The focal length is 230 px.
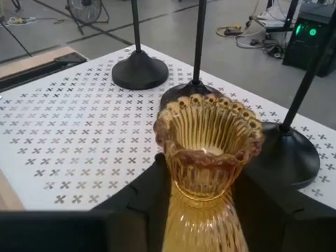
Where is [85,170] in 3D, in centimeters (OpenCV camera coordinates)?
(-6.1, 3.3, 17.4)

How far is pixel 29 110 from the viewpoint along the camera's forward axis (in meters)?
0.23

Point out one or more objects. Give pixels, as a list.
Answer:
- amber glass candle stick holder [206,150]

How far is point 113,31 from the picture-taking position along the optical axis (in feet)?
9.49

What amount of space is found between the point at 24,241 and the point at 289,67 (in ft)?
8.33

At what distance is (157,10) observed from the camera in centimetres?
351.9

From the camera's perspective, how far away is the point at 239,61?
2.26 metres

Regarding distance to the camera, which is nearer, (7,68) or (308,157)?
(308,157)

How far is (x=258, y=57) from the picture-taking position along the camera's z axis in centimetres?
233.5

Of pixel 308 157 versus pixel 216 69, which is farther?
pixel 216 69

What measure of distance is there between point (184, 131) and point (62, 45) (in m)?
2.87

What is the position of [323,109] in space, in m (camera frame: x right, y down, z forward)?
(1.218, -0.134, 1.705)

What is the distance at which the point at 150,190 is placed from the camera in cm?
7.1

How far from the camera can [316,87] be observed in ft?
6.33

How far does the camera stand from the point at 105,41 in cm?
265.0

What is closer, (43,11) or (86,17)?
(86,17)

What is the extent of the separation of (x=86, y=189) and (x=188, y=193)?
0.324 ft

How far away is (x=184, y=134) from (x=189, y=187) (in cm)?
2.5
